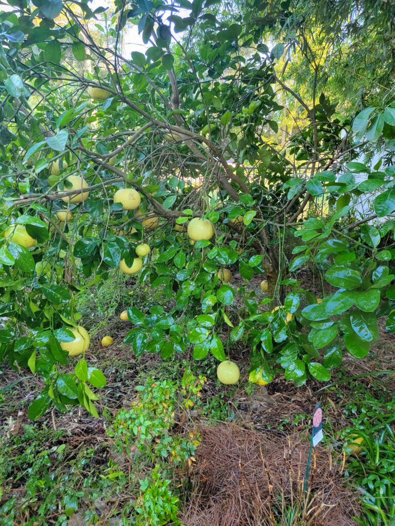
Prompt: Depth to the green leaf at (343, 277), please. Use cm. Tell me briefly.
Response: The depth of the green leaf at (343, 277) is 131.2 centimeters.

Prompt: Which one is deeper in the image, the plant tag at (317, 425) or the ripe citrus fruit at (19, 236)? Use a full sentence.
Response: Between the ripe citrus fruit at (19, 236) and the plant tag at (317, 425), the object deeper in the scene is the plant tag.

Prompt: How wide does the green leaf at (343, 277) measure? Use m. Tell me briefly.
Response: Edge to edge, the green leaf at (343, 277) spans 0.073 meters.

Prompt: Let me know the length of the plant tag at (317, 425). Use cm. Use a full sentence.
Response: Lengthwise, the plant tag at (317, 425) comes in at around 20.4 centimeters.

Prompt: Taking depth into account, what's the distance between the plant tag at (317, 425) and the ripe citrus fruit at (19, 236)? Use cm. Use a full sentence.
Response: distance from the plant tag at (317, 425) to the ripe citrus fruit at (19, 236) is roughly 150.3 centimeters

